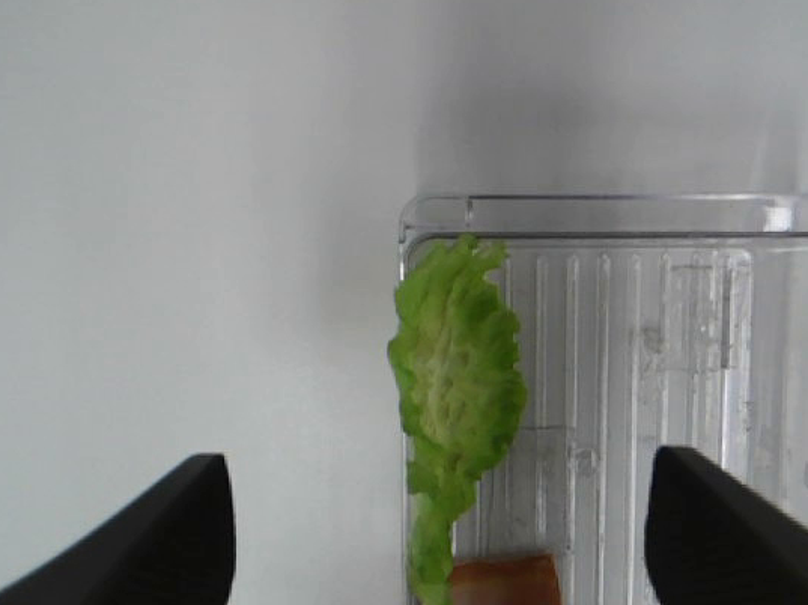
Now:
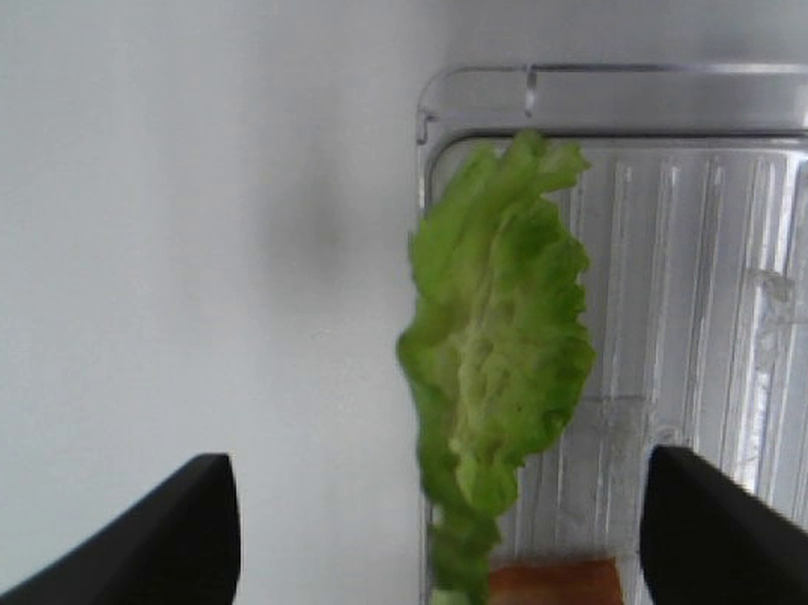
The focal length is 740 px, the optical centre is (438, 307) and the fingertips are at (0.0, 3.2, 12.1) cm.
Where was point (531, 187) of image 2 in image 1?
[470, 265]
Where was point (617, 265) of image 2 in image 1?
[541, 329]
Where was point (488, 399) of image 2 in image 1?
[450, 422]
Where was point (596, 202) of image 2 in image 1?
[523, 285]
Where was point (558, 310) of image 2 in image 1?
[500, 360]
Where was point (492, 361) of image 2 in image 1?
[453, 394]
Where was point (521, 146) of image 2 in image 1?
[462, 241]
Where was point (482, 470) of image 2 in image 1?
[448, 476]
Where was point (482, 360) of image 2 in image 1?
[445, 391]
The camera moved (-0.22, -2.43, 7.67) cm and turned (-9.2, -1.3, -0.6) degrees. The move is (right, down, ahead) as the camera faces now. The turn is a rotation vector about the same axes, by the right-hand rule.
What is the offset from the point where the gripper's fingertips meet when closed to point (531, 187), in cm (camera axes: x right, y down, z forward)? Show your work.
Match in image 1: (470, 265)
Lens distortion: small
Corrected for the turn = (470, 265) rotated by (9.2, 1.3, 0.6) degrees = (489, 144)
Parallax in y = 144 − 187 = -43 px
Pixels from centre = 144 − 307 = -163 px
Depth = (focal length × move down − pixels from centre × move ahead) ÷ parallax = (740 × (-2.43) − (-163) × 7.67) ÷ (-43) = (-1798.2 − (-1250.21)) ÷ (-43) = -547.99 ÷ (-43) = 12.7 cm
Right of the camera = (x − centre x) × depth ÷ focal length = (531 − 438) × 12.7 ÷ 740 = 1.6 cm
Down from the camera = (y − centre y) × depth ÷ focal length = (187 − 307) × 12.7 ÷ 740 = -2.1 cm
Offset = (right, down, depth) − fingertips = (1.6, -2.1, 12.7) − (0.0, 3.2, 12.1) = (1.6, -5.3, 0.6) cm
Between the fingers? no
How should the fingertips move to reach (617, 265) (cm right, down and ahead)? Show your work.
Match in image 1: (541, 329)
Lens distortion: small
Corrected for the turn = (541, 329) rotated by (9.2, 1.3, 0.6) degrees = (559, 211)
Parallax in x = 559 − 617 = -58 px
Pixels from centre = 559 − 438 = 121 px
Depth = (focal length × move right − pixels from centre × move ahead) ÷ parallax = (740 × (-0.22) − 121 × 7.67) ÷ (-58) = (-162.8 − 928.07) ÷ (-58) = -1090.87 ÷ (-58) = 18.8 cm
Right of the camera = (x − centre x) × depth ÷ focal length = (617 − 438) × 18.8 ÷ 740 = 4.5 cm
Down from the camera = (y − centre y) × depth ÷ focal length = (265 − 307) × 18.8 ÷ 740 = -1.1 cm
Offset = (right, down, depth) − fingertips = (4.5, -1.1, 18.8) − (0.0, 3.2, 12.1) = (4.5, -4.3, 6.7) cm
Between the fingers? no
